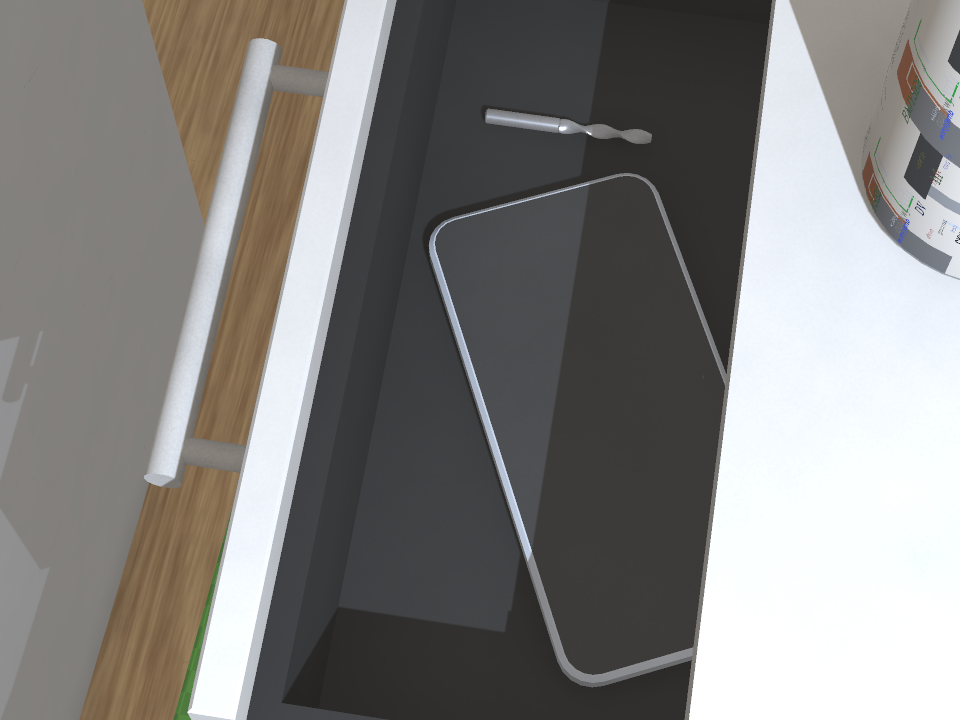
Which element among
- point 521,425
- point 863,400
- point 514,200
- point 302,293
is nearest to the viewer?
point 863,400

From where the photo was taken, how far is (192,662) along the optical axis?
1.11 metres

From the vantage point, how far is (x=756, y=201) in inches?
21.15

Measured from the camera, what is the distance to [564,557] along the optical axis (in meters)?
0.61

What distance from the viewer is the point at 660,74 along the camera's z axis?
2.254 ft

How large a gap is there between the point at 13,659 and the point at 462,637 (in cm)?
119.7

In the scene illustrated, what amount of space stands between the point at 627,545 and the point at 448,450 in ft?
0.21

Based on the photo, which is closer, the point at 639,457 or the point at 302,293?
the point at 302,293

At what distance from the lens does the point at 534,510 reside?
616 millimetres

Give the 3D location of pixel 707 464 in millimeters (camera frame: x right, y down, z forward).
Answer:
(69, 32, 622)

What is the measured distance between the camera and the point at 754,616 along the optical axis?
1.614 feet

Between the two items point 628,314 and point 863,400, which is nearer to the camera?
point 863,400

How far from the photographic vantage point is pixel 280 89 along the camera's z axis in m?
0.63

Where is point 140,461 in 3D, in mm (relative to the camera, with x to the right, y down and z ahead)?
(-337, 101, 2033)

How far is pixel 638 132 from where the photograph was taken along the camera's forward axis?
67.4cm

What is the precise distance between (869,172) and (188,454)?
20.4 cm

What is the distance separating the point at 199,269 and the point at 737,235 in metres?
0.18
